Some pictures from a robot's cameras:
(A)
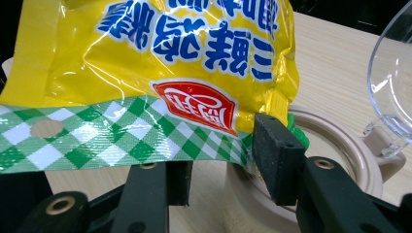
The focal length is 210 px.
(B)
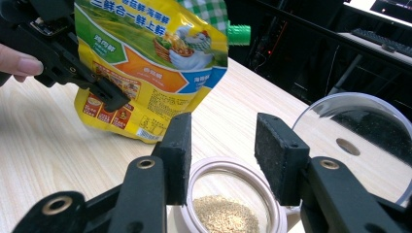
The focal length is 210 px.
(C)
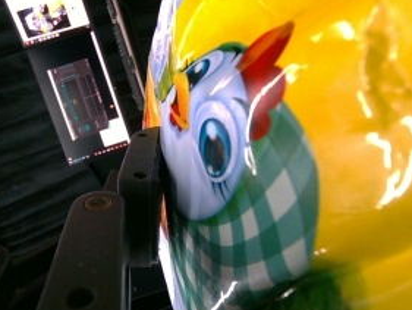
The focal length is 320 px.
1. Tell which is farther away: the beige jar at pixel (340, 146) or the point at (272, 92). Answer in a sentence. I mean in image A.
For the beige jar at pixel (340, 146) versus the point at (272, 92), the deeper object is the beige jar at pixel (340, 146).
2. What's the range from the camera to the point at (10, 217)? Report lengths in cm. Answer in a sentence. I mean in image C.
The image puts the point at (10, 217) at a depth of 231.2 centimetres.
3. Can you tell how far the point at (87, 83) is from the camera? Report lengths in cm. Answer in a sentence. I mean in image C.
From the lens, the point at (87, 83) is about 187.4 centimetres away.
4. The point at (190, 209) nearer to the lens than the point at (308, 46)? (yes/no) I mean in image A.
Yes
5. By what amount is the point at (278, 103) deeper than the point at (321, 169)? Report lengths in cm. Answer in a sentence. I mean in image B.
From the viewpoint, the point at (278, 103) is farther than the point at (321, 169) by approximately 44.1 centimetres.
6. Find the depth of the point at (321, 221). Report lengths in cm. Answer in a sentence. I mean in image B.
The depth of the point at (321, 221) is 6.5 centimetres.
